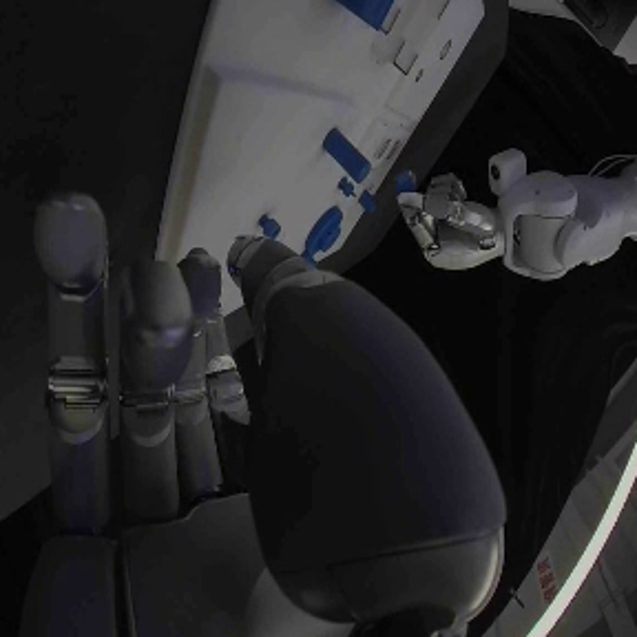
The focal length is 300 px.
Comparing the spot at pixel (136, 151) and the spot at pixel (273, 136), the more distant object is the spot at pixel (273, 136).
The range from the camera to the spot at pixel (282, 76) is 146 millimeters.
The spot at pixel (465, 100) and the spot at pixel (9, 324) differ in depth, and the closer of them is the spot at pixel (9, 324).
Looking through the camera, the spot at pixel (124, 109) is about 97 millimeters away.
Going straight from the spot at pixel (136, 151) to the spot at pixel (9, 324) covers 103 millimeters.
Going straight from the spot at pixel (282, 76) to the spot at pixel (118, 122) covers 92 millimeters.
distance from the spot at pixel (124, 109) to the spot at pixel (465, 100) is roughly 663 millimeters
